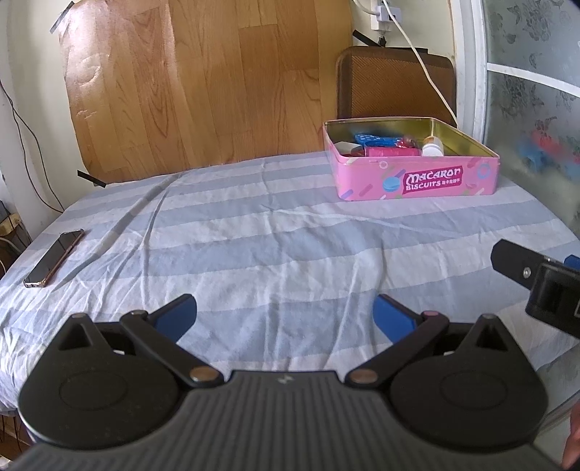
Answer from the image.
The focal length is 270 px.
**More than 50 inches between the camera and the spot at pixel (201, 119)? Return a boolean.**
false

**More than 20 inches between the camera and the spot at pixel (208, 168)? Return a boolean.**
true

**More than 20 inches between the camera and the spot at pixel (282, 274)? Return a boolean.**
false

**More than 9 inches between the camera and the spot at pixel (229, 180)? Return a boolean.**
true

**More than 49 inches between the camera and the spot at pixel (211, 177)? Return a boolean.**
false

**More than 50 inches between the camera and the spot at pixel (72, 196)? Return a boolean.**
false

